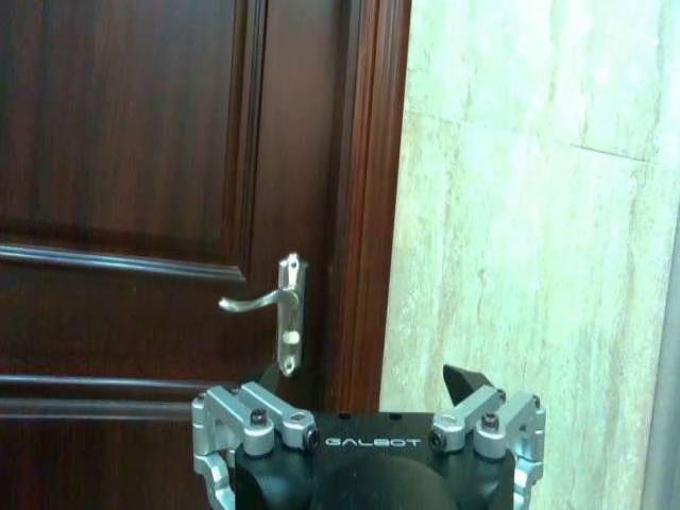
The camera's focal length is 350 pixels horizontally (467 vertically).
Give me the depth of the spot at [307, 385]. About 21.6 inches
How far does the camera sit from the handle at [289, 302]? About 19.9 inches
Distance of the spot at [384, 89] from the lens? About 17.4 inches
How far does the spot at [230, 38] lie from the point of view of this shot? About 20.0 inches
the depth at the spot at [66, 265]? About 18.9 inches
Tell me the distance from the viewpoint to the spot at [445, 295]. About 19.5 inches
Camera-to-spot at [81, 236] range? About 19.0 inches
